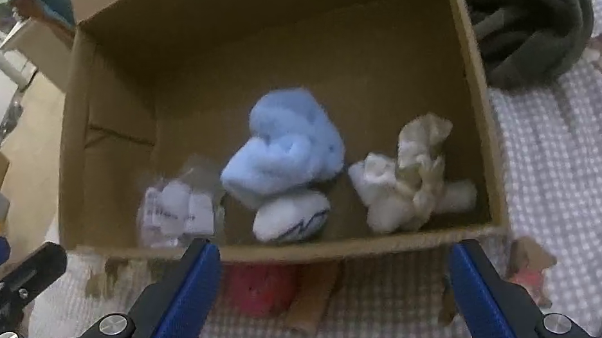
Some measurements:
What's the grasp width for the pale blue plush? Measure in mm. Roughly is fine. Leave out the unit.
71
